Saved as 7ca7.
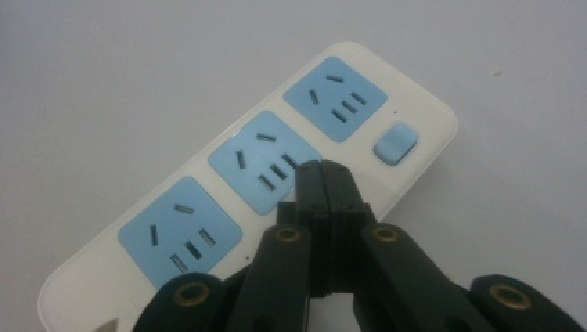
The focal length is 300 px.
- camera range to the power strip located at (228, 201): 11cm
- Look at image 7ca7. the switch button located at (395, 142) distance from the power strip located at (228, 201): 7cm
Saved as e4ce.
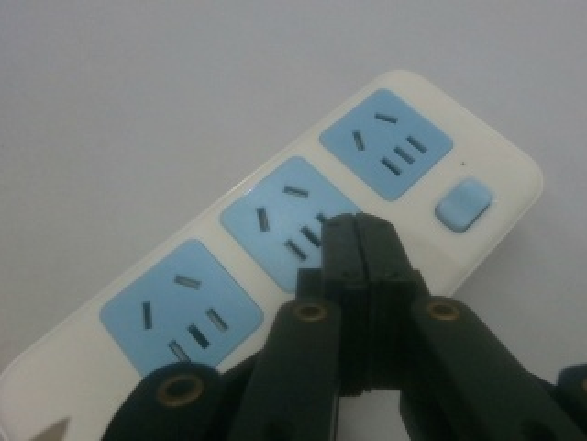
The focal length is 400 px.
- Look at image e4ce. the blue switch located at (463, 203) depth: 12cm
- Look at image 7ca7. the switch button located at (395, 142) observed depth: 12cm
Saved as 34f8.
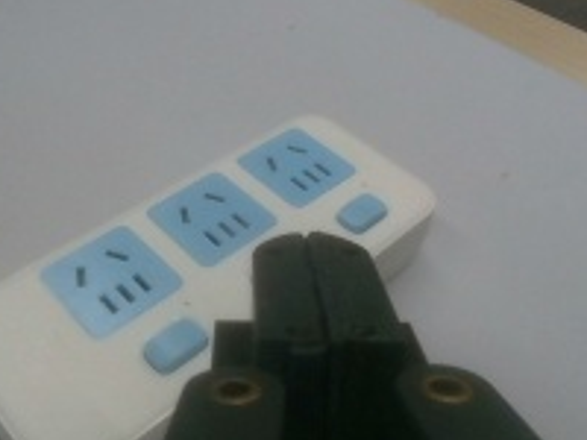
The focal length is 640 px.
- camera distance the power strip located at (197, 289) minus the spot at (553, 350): -4cm
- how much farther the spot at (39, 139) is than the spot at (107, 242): 8cm
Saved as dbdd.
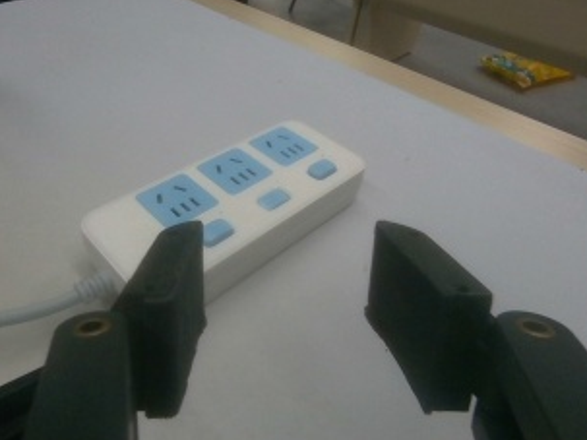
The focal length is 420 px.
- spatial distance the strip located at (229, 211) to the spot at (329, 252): 7cm
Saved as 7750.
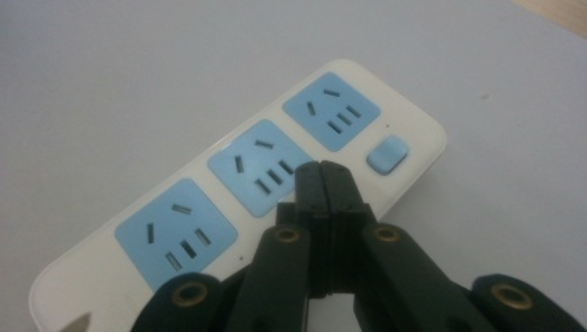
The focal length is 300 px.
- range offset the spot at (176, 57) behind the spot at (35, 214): 5cm
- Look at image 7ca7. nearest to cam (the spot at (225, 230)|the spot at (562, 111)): The spot at (225, 230)
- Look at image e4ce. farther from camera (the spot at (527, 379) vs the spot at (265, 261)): The spot at (265, 261)
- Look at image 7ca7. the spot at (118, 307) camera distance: 10cm
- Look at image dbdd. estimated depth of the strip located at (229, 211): 22cm
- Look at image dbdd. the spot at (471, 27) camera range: 146cm
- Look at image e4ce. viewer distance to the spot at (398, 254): 8cm
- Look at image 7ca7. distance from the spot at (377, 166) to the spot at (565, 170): 11cm
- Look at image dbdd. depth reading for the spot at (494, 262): 27cm
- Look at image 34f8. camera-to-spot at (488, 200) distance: 29cm
